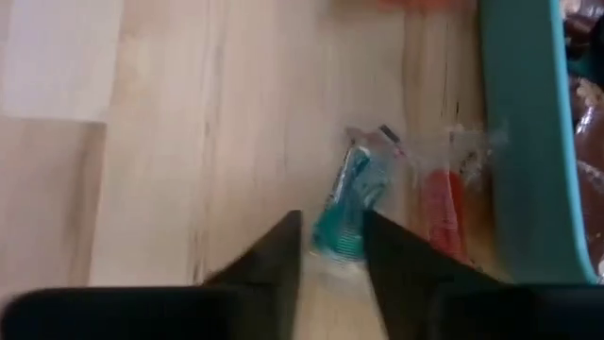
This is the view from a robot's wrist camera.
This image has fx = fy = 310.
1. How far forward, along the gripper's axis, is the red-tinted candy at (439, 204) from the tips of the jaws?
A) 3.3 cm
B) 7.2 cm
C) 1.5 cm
C
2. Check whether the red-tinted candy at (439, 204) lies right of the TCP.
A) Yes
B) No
A
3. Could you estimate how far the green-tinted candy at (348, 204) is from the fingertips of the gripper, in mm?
16 mm.
